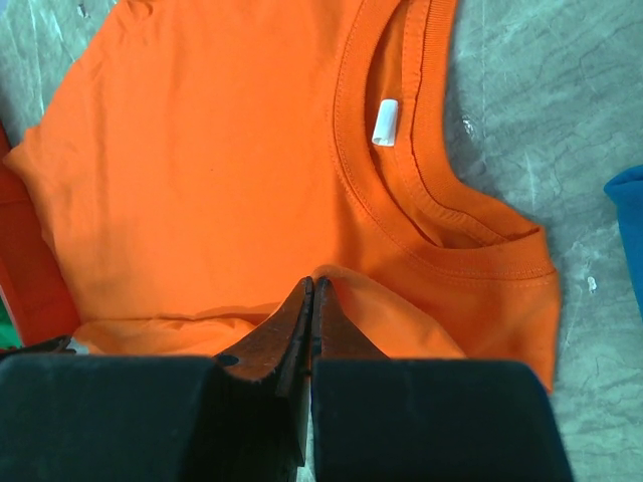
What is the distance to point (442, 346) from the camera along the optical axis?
206 millimetres

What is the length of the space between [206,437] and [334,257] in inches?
9.50

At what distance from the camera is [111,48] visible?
361mm

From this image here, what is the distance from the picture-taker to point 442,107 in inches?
7.97

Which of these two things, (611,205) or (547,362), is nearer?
(611,205)

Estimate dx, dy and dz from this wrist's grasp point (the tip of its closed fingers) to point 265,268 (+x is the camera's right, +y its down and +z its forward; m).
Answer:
(-0.047, 0.006, 0.178)

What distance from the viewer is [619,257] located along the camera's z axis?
190 millimetres

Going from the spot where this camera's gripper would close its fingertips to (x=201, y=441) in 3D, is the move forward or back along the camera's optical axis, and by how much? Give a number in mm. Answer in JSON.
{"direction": "back", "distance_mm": 116}

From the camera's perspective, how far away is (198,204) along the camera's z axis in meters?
0.353

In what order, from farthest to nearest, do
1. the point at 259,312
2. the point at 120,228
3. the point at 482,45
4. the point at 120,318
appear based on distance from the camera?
the point at 120,318 → the point at 120,228 → the point at 259,312 → the point at 482,45

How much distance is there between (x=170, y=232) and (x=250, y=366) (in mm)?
348

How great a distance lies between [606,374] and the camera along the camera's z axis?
207 mm

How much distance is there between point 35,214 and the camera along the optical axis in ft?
1.803

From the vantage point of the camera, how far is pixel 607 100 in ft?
0.582

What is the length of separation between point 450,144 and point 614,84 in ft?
0.252

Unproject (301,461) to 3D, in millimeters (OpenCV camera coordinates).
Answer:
(-6, 45, 79)

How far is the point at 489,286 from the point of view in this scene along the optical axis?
217mm

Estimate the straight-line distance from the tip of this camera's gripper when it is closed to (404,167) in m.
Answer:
0.093

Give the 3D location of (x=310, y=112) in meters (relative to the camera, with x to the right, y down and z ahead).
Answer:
(-0.012, -0.082, 0.257)

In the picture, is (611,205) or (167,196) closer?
(611,205)

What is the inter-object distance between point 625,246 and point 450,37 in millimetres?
133

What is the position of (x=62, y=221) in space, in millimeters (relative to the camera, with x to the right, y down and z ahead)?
(-349, -23, 511)

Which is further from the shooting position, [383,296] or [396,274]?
[396,274]

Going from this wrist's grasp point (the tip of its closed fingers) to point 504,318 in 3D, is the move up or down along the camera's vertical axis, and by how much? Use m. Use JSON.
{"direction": "down", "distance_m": 0.026}

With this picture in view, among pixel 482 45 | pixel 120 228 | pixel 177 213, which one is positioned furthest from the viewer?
pixel 120 228

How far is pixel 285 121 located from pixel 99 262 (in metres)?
0.349

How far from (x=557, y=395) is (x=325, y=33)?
0.250 meters
